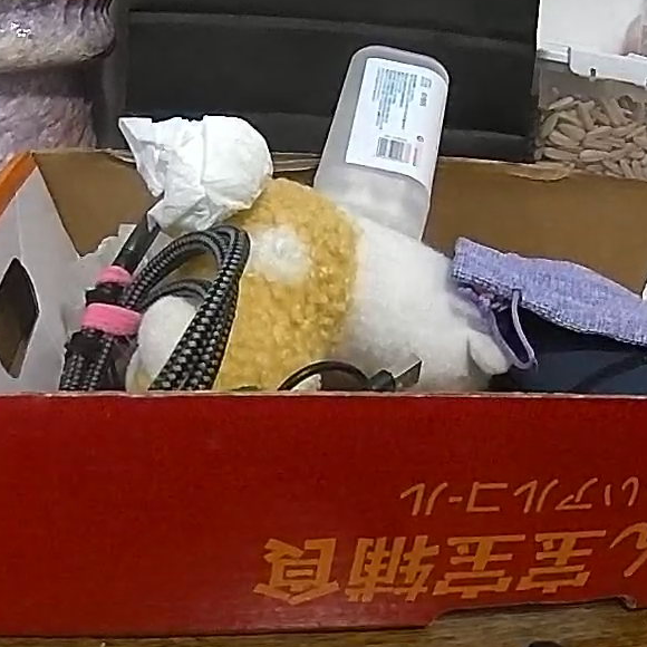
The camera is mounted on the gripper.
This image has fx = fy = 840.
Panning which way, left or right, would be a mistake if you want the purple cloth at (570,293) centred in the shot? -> Left.
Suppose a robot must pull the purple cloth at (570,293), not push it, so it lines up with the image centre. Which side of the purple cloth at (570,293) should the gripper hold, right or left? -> Left.
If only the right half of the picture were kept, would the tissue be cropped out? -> Yes.
